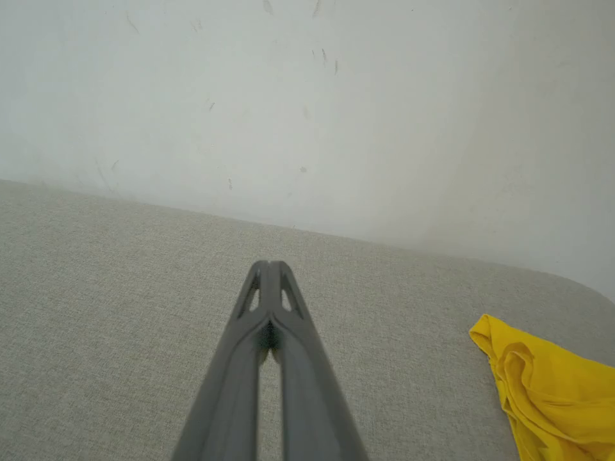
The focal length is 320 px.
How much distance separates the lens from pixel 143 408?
19.4 centimetres

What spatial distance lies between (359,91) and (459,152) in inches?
6.65

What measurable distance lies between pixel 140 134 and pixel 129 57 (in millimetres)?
118

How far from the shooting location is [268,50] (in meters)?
0.43

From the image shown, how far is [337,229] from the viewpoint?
55.9 cm

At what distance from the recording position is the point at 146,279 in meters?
0.29

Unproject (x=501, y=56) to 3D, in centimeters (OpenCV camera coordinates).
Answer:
(24.1, -21.7, 41.1)

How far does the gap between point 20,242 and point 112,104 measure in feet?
0.96

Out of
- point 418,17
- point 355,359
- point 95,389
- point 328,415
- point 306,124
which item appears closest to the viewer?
point 328,415

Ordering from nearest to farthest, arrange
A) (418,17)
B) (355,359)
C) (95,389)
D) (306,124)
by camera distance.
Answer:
(95,389), (355,359), (418,17), (306,124)

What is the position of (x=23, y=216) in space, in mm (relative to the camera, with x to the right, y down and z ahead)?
(-356, -17, 351)

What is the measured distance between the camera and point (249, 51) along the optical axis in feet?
1.43

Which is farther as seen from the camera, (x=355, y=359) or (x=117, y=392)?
(x=355, y=359)

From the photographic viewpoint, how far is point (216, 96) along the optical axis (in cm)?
46.9

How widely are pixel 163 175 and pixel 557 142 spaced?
60.5cm

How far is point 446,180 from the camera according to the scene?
0.50 m

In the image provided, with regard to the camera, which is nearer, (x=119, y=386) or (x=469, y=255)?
(x=119, y=386)

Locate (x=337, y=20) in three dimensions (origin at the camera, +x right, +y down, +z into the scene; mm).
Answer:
(38, -274, 410)

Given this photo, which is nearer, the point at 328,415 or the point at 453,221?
the point at 328,415

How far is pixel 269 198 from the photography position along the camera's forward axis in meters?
0.54

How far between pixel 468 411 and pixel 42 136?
747mm

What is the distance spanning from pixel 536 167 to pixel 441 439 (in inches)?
16.38

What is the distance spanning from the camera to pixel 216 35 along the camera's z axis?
1.412 ft
